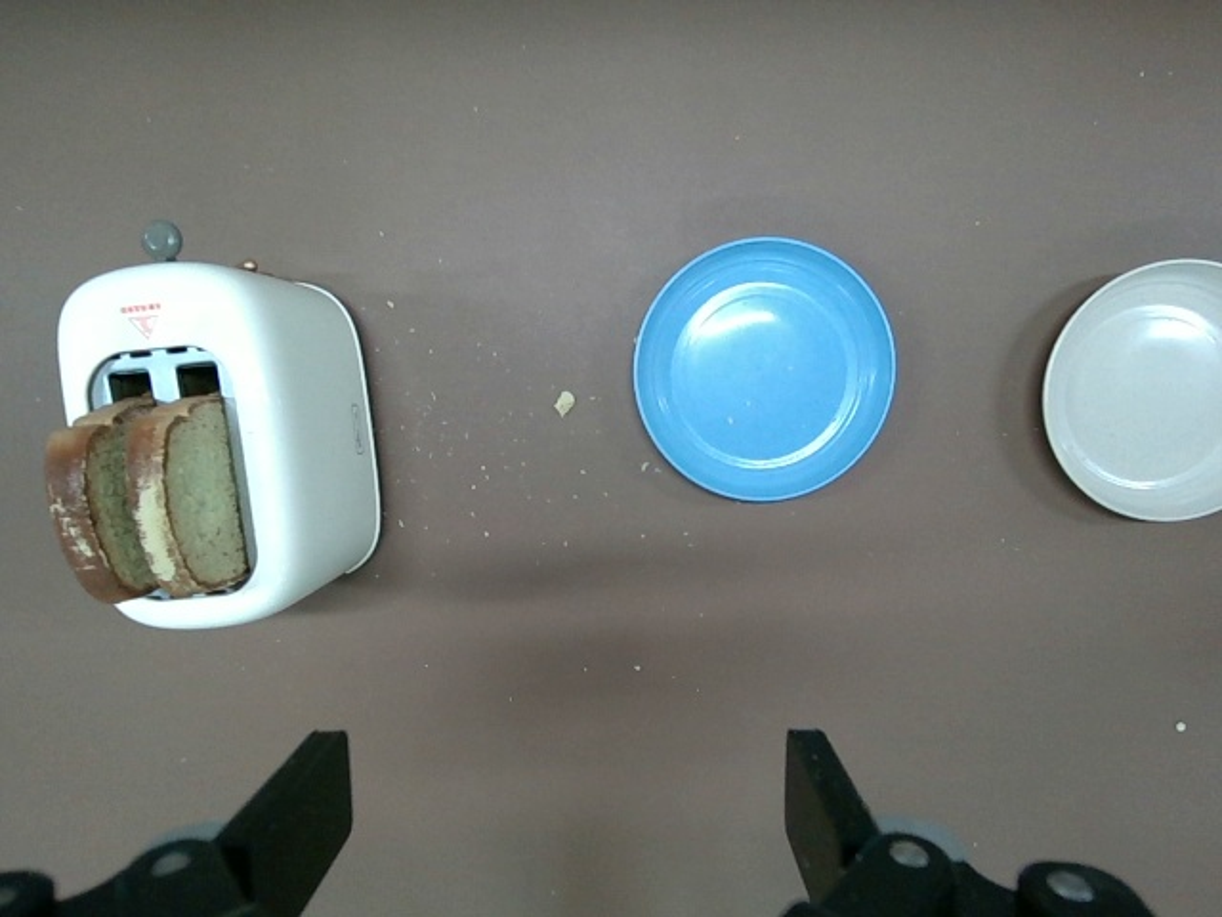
Query: Does the toaster fall inside the left half of the frame?
a) no
b) yes
Result: b)
Query: Would the right arm have the shorter reach to the toaster, if arms stood at the photo's left and right edges?
a) yes
b) no
Result: b)
